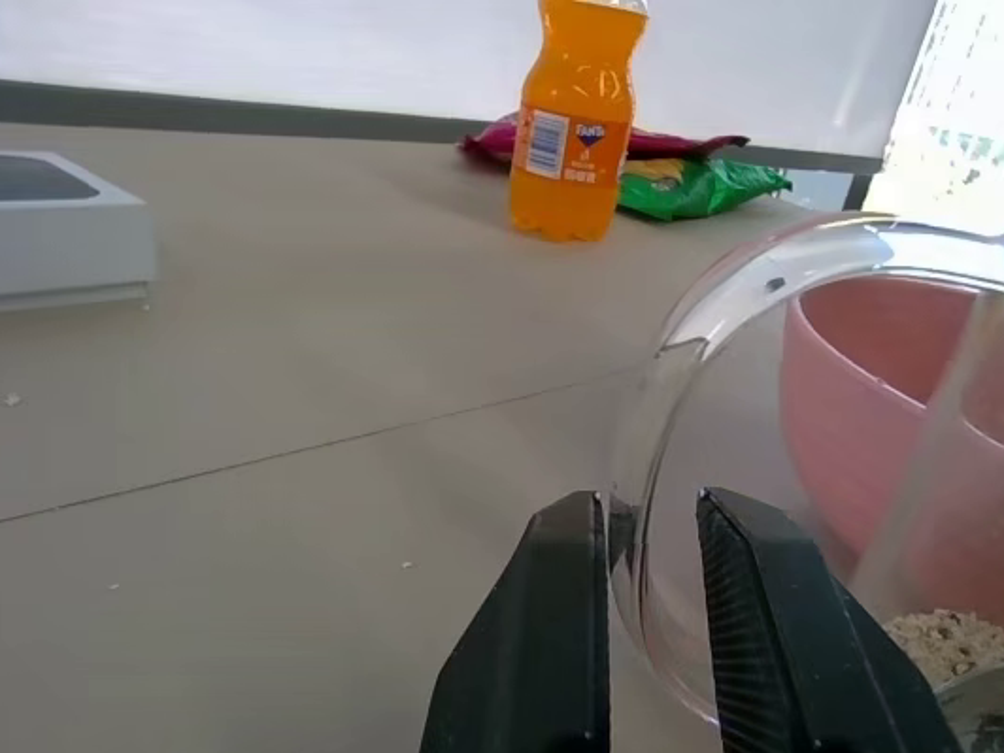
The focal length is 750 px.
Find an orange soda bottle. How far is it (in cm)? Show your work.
Location: (576, 117)
Endpoints: (520, 108), (632, 127)
Size in the image = sqrt((632 - 520)^2 + (127 - 108)^2) = 114 px
True size: about 6.2 cm
Distance from the camera = focal length * true size / size in the image = 750 * 6.2 / 114 = 40.8 cm
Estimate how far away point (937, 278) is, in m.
0.083
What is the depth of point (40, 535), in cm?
14.8
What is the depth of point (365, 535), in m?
0.168
